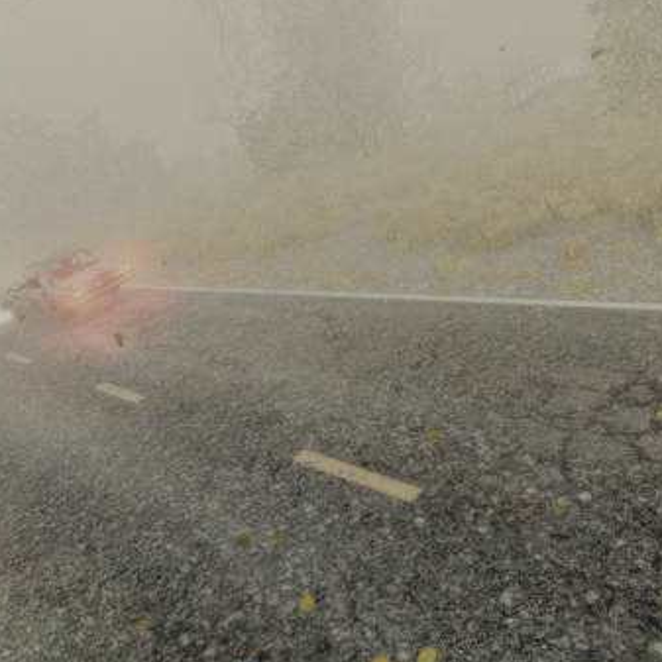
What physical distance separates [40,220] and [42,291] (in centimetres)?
2375

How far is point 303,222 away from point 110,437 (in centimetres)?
884

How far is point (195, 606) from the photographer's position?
4.95 meters

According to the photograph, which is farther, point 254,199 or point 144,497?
point 254,199

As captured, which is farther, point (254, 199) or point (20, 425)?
point (254, 199)

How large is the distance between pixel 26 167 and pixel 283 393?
112 ft

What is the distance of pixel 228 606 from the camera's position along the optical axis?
483 centimetres

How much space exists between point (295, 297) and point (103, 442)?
4348mm

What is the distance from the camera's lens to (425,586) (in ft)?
14.5

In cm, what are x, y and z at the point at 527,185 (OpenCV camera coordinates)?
(386, -292, 1263)

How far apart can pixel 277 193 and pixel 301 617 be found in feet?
62.9

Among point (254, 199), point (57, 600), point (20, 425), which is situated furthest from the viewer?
point (254, 199)

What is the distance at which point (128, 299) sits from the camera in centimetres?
1483

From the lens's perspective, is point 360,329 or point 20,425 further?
point 20,425

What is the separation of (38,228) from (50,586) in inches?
1340

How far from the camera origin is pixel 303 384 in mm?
7735

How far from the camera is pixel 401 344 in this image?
7943mm

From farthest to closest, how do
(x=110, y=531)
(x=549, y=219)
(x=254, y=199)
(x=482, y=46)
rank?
1. (x=482, y=46)
2. (x=254, y=199)
3. (x=549, y=219)
4. (x=110, y=531)

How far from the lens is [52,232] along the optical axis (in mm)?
34425

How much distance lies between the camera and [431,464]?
18.3 feet

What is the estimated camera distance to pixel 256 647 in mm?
4415

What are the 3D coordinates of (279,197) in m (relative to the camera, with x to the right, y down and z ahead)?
(-1.80, -4.60, 21.19)
